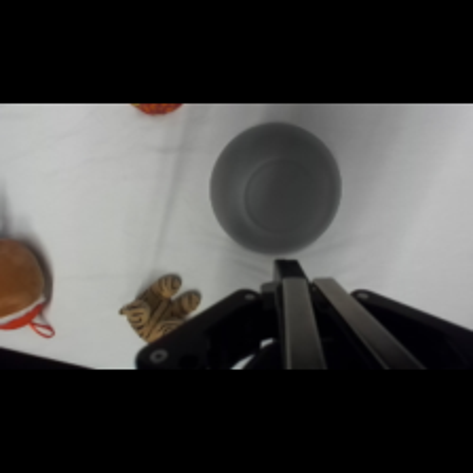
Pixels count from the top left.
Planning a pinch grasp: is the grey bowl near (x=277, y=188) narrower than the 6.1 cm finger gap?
no
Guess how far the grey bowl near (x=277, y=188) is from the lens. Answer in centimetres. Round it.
29 cm
